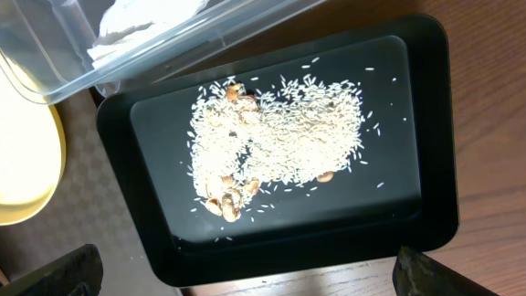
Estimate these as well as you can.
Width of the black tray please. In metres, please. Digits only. 0.191
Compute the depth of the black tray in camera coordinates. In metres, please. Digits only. 0.290
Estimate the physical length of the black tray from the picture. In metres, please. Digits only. 0.275
